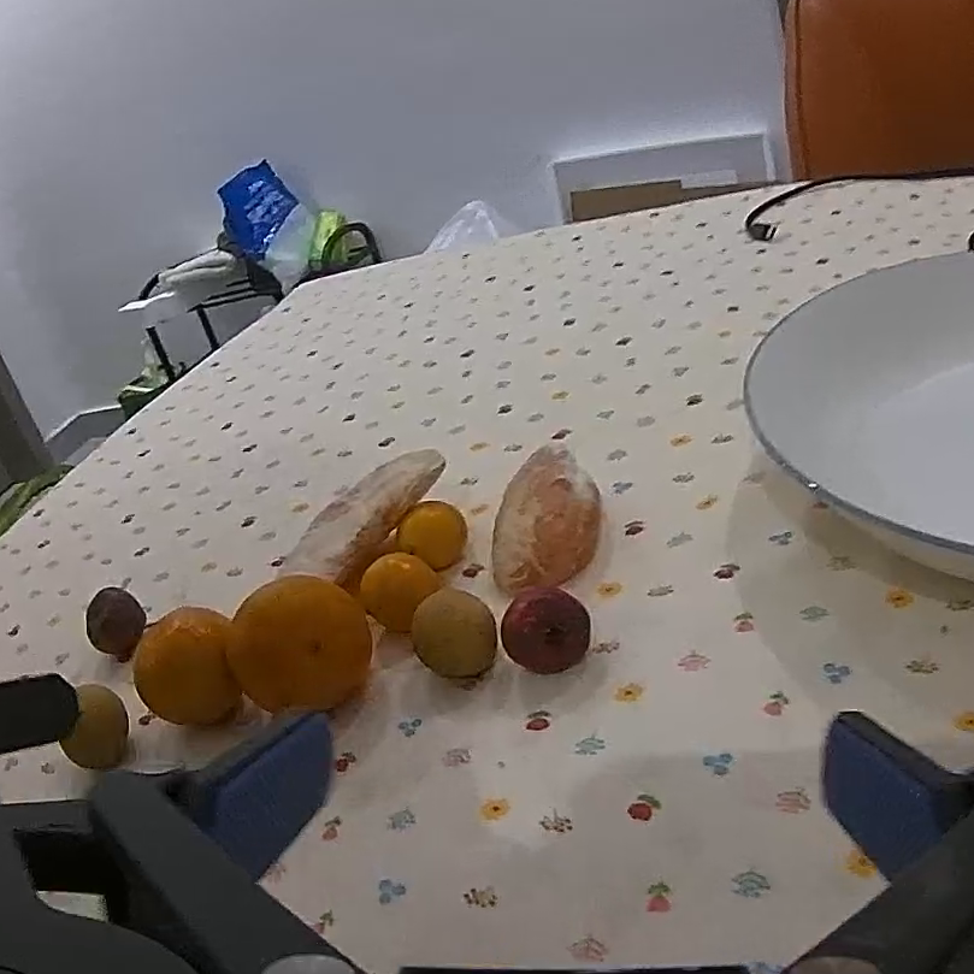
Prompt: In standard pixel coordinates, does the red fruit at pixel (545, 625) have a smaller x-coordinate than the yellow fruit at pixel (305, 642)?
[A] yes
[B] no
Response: [B]

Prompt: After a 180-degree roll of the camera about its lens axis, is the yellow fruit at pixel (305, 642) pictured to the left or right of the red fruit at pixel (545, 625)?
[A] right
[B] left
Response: [A]

